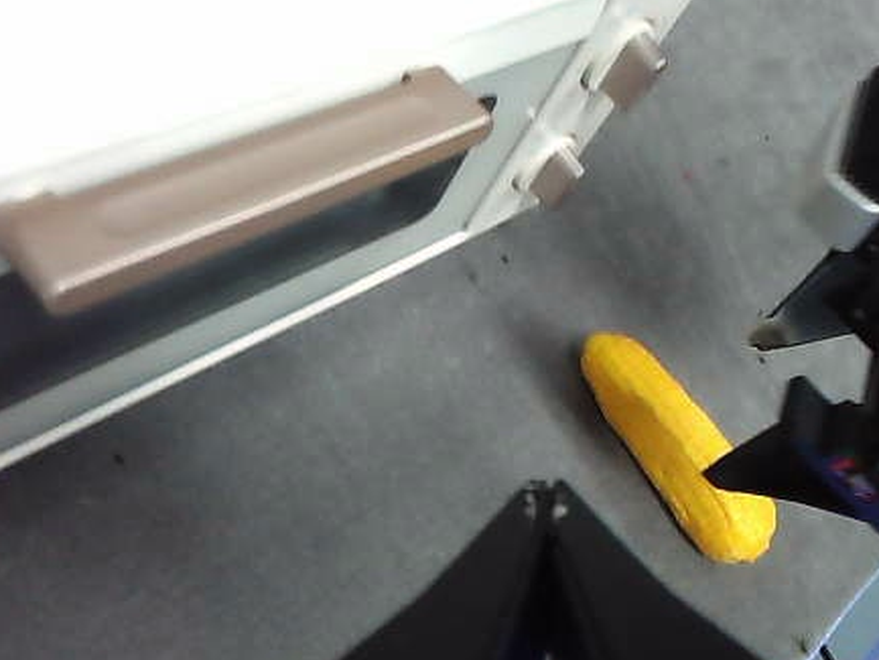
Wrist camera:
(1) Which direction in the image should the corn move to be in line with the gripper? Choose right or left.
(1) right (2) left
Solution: 2
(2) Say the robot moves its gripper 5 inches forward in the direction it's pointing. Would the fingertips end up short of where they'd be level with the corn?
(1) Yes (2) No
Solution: 1
